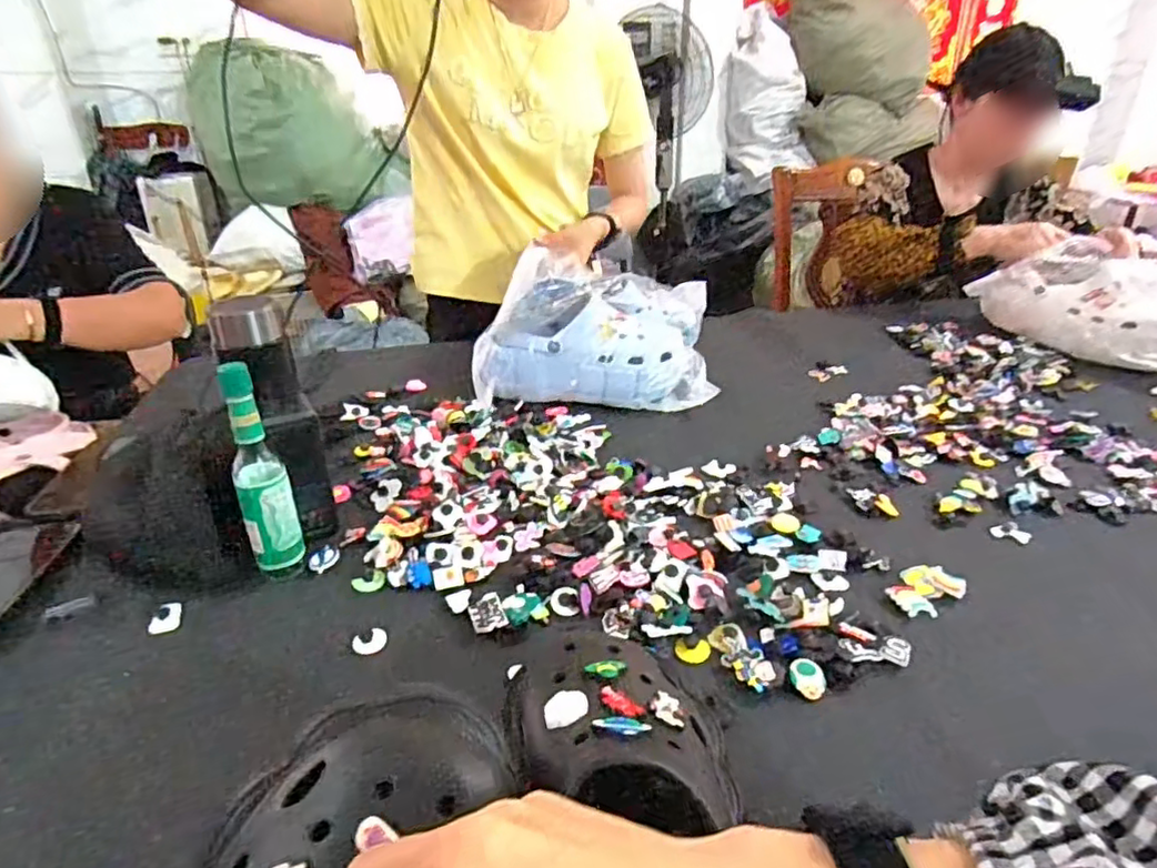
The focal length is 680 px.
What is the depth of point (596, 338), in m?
0.86
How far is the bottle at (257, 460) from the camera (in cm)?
55.2
